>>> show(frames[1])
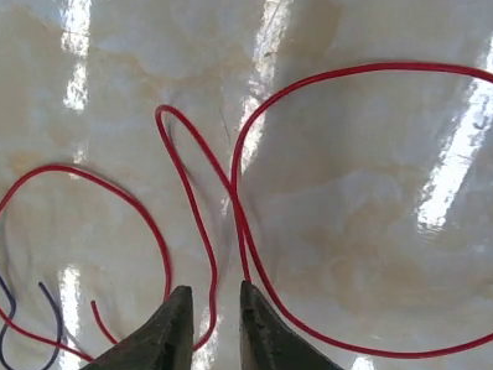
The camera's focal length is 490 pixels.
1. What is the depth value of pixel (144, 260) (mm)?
roughly 180 millimeters
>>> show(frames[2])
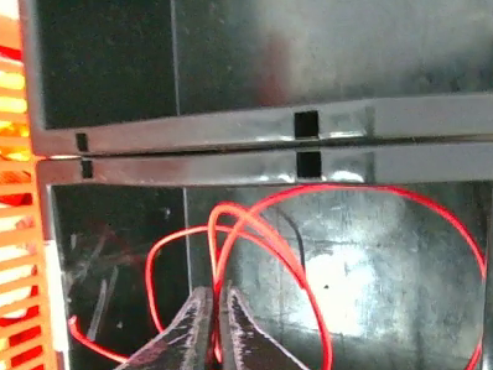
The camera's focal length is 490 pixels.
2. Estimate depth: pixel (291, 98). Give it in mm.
roughly 211 millimeters
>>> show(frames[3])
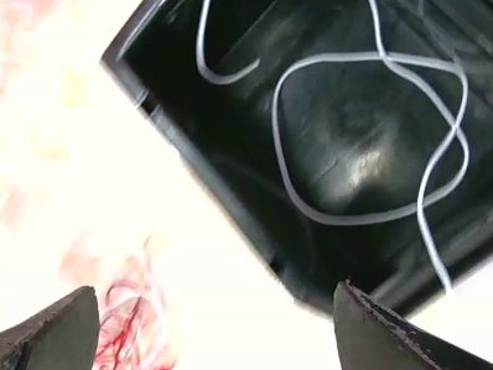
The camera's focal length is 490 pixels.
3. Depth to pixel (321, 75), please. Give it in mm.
roughly 264 millimeters
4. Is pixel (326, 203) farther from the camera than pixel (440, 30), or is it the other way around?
pixel (326, 203)
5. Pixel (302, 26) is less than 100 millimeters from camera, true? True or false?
false
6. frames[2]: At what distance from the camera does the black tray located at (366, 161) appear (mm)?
roughly 115 millimeters
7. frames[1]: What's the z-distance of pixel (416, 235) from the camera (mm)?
roughly 153 millimeters
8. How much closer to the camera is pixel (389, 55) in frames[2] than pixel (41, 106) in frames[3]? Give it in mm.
154 millimeters
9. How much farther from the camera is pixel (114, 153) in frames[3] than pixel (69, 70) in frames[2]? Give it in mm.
123 millimeters
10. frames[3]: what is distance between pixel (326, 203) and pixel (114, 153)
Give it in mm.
roughly 143 millimeters
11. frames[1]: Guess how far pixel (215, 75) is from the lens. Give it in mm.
roughly 148 millimeters
